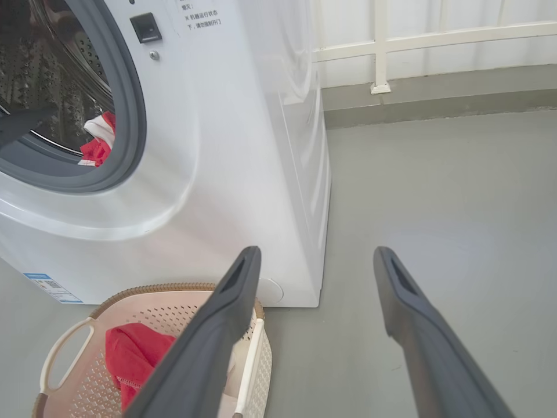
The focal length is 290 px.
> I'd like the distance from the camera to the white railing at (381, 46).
80.3 cm.
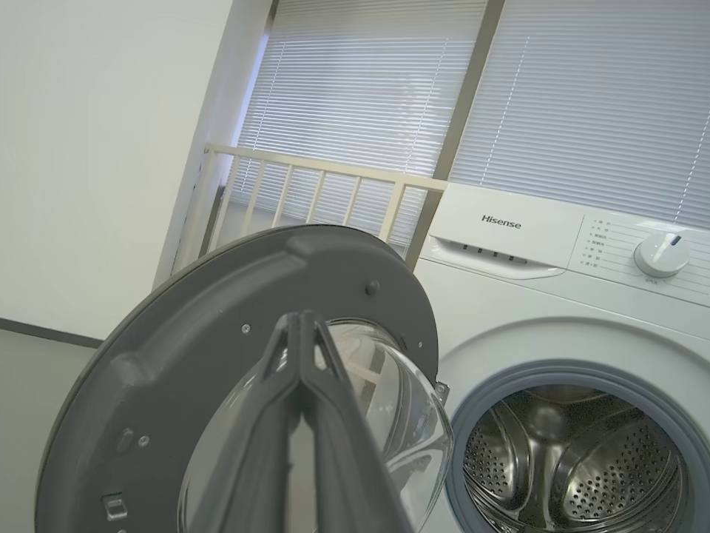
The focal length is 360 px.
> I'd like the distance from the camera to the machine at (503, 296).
49.8 cm.
